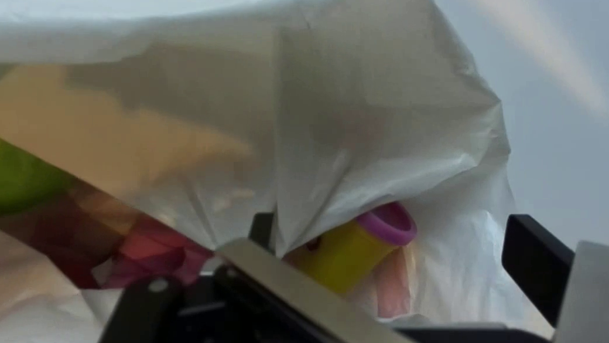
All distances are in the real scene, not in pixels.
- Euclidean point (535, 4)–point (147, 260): 9.8 inches
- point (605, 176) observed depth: 9.9 inches
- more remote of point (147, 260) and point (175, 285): Point (147, 260)
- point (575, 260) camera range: 4.7 inches
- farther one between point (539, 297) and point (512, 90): Point (512, 90)
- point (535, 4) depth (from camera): 8.8 inches
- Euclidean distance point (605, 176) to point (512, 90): 3.1 inches
